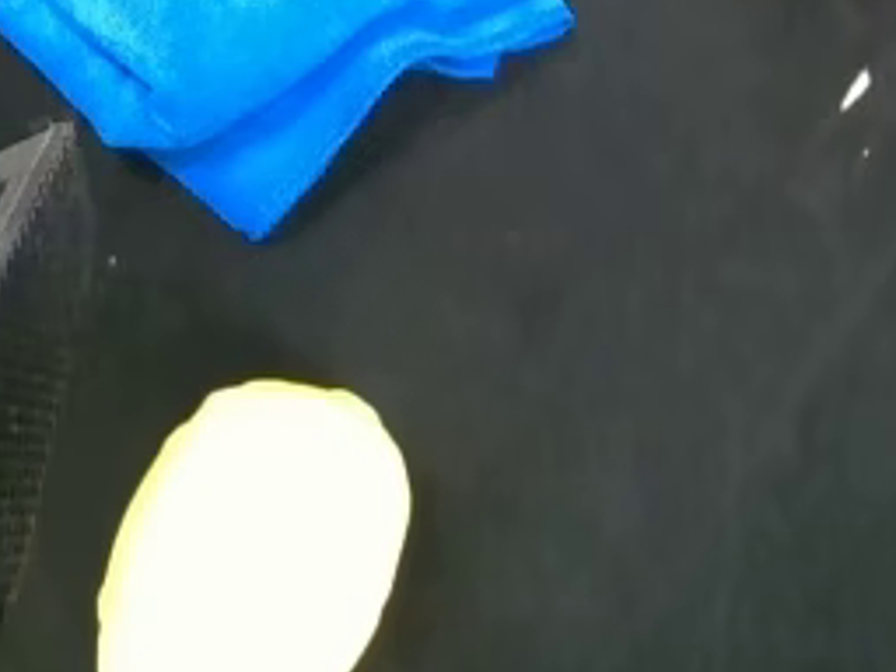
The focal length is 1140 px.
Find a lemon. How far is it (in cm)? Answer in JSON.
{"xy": [250, 558], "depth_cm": 23.2}
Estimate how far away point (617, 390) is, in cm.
31.9
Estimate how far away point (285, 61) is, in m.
0.288
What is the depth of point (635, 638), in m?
0.291
